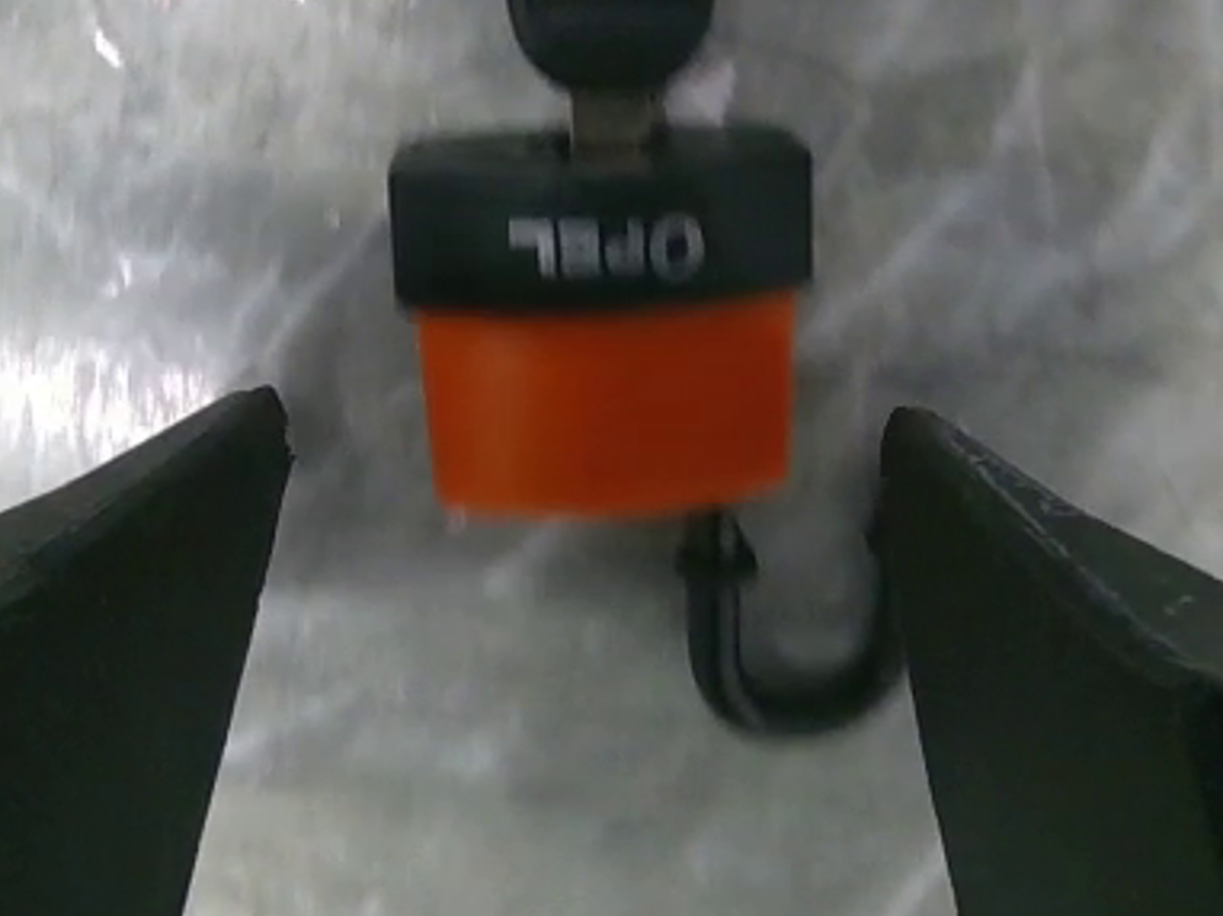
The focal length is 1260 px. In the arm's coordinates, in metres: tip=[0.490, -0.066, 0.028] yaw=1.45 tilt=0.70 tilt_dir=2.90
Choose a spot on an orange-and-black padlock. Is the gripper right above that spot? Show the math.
Orange-and-black padlock: pixel (600, 353)
Where the gripper would land: (583, 429)
Offset right in the image ≈ 0.002 m
Offset up in the image ≈ 0.012 m
Image right, in the arm's axes = (cos(yaw), sin(yaw)) = (cos(1.45), sin(1.45)) = (0.121, 0.993)
Image up, in the arm's axes = (-sin(yaw), cos(yaw)) = (-0.993, 0.121)
Move = offset right × image right + offset up × image up = 0.002 × (0.121, 0.993) + 0.012 × (-0.993, 0.121) = (-0.012, 0.003) m
Goal = tip + move = (0.490, -0.066) + (-0.012, 0.003) = (0.478, -0.063) m
Distance to move = √((-0.012)² + 0.003²) = 0.012 m
Lined up (within 0.02 m)? 0.012 < 0.02, so yes
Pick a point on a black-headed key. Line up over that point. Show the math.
Black-headed key: pixel (609, 1)
Where the gripper would land: (583, 429)
Offset right in the image ≈ 0.003 m
Offset up in the image ≈ 0.050 m
Image right, in the arm's axes = (cos(yaw), sin(yaw)) = (cos(1.45), sin(1.45)) = (0.121, 0.993)
Image up, in the arm's axes = (-sin(yaw), cos(yaw)) = (-0.993, 0.121)
Move = offset right × image right + offset up × image up = 0.003 × (0.121, 0.993) + 0.050 × (-0.993, 0.121) = (-0.049, 0.009) m
Goal = tip + move = (0.490, -0.066) + (-0.049, 0.009) = (0.441, -0.057) m
Distance to move = √((-0.049)² + 0.009²) = 0.050 m
Lined up to begin with (within 0.02 m)? 0.050 ≥ 0.02, so no
